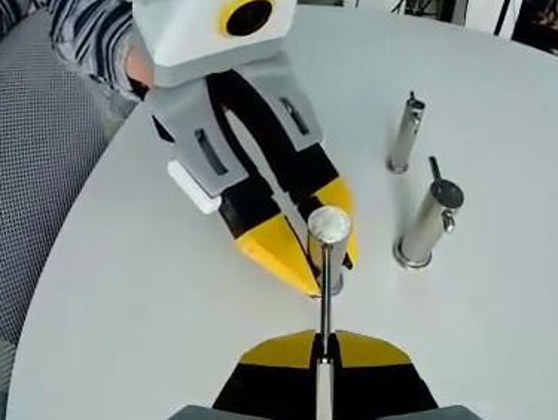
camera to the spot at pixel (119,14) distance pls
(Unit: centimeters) It's 15.2 cm away.
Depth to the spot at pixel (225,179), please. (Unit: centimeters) I'd say 14.6 cm.
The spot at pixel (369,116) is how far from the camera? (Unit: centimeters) The depth is 28.4 cm.
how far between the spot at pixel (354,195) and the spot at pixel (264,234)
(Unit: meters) That's roughly 0.106 m.
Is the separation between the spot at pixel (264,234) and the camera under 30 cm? Yep.
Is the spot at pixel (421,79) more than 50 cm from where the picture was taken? Nope.
